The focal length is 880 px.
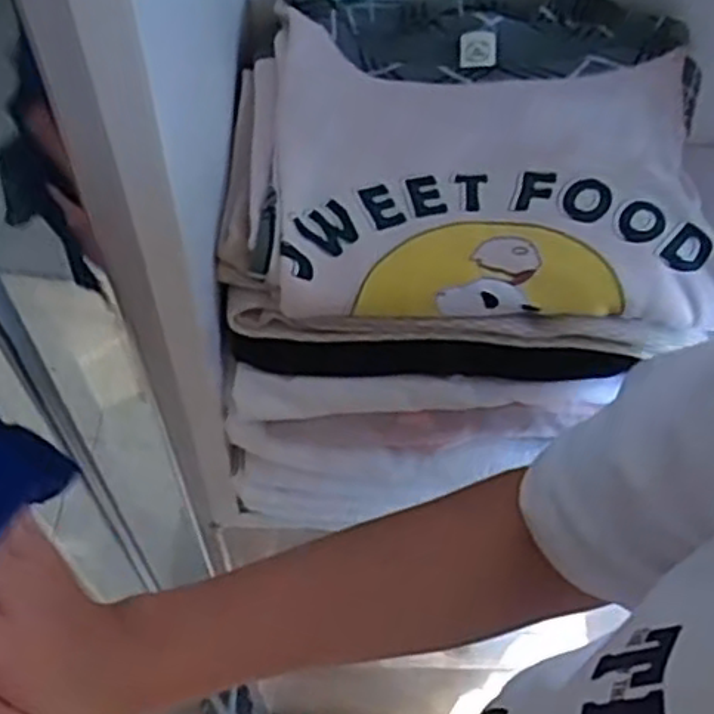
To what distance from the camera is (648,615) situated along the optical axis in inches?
12.11

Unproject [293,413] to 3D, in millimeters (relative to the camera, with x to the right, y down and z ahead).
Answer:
(-38, 33, 519)

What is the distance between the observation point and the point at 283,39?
0.536 meters

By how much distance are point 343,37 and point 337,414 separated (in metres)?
0.227

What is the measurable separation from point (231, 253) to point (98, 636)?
0.686 ft

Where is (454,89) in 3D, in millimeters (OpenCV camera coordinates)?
(56, -155, 518)

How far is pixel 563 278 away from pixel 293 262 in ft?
0.452

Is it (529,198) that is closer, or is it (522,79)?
(529,198)

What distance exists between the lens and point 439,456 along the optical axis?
0.545 m

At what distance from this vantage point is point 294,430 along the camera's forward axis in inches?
20.80

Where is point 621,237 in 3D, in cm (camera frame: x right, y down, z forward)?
(13.4, -6.1, 45.7)

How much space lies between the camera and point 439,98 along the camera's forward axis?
520mm

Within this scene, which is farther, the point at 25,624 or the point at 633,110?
the point at 633,110

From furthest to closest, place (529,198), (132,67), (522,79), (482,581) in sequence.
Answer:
(522,79) → (529,198) → (482,581) → (132,67)

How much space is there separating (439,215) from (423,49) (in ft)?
0.393

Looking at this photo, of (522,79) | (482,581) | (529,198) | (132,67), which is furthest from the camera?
(522,79)

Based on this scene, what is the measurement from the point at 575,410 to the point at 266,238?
20.6 cm

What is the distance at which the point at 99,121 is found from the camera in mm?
317

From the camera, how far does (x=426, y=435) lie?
53.1 cm

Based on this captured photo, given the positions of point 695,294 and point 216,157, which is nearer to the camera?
point 695,294

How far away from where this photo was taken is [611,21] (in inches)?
22.00

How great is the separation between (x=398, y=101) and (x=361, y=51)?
0.134 ft

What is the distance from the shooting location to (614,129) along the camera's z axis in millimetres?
510
